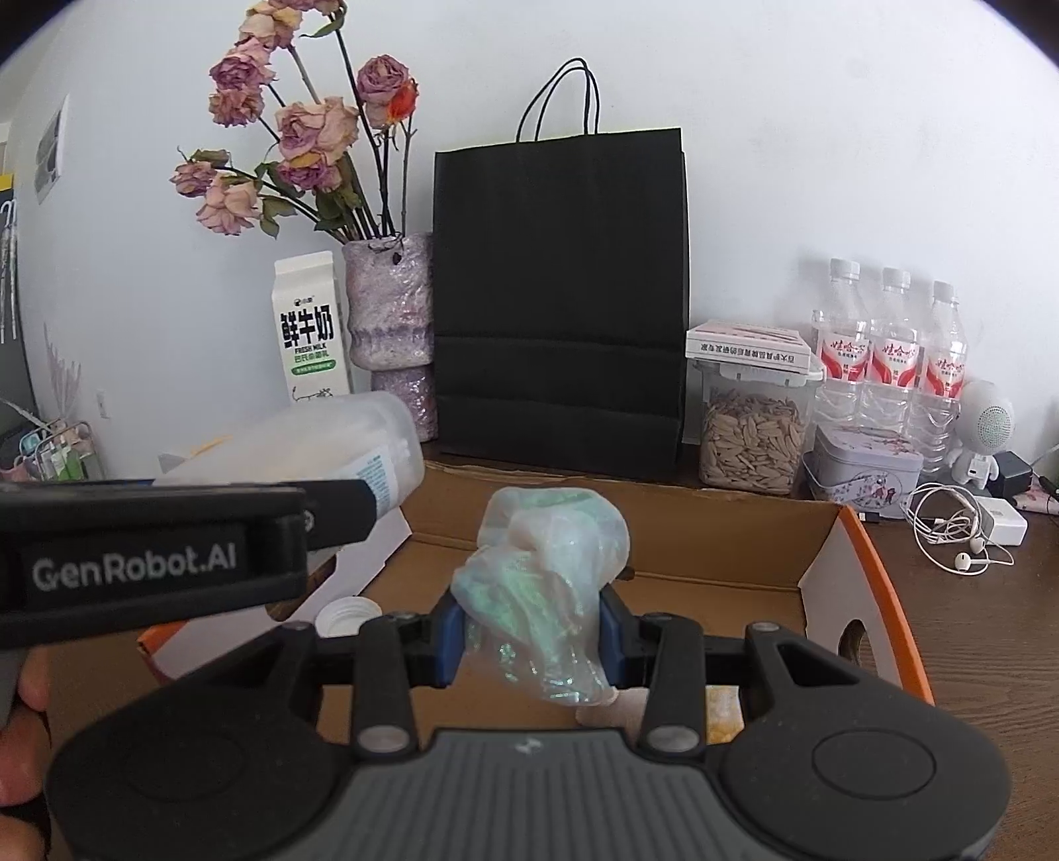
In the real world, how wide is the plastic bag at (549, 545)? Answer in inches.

1.4 inches

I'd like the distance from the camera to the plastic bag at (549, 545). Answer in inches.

4.7 inches

